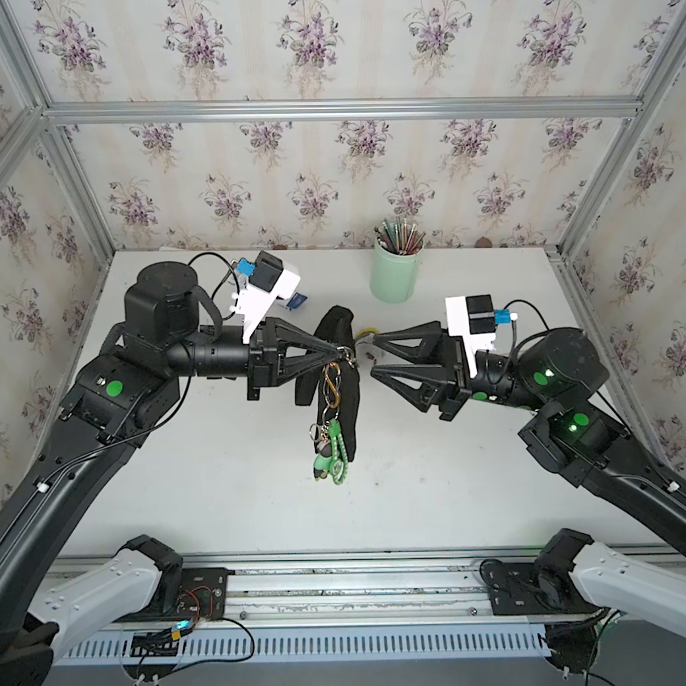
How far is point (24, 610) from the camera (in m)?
0.403
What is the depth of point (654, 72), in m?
0.919
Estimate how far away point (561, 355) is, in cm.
47.7
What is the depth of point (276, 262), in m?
0.495
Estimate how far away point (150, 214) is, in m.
1.200
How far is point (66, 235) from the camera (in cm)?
109.9
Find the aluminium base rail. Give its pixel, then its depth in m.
(476, 611), 0.734 m
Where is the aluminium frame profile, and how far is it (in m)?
(508, 103), 0.964 m
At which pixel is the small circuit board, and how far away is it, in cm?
(153, 644), 72.6 cm
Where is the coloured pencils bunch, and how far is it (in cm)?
(402, 237), 107.3 cm
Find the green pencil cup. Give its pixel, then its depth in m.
(393, 280), 1.118 m
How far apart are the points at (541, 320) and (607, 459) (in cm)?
16.4
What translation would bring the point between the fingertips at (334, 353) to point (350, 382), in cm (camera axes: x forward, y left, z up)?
1.4, -1.9, -3.5
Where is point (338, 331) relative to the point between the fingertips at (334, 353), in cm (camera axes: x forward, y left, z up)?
17.1, -0.9, 1.2
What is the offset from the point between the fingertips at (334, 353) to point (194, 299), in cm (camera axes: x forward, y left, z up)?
-8.0, 13.9, 6.4
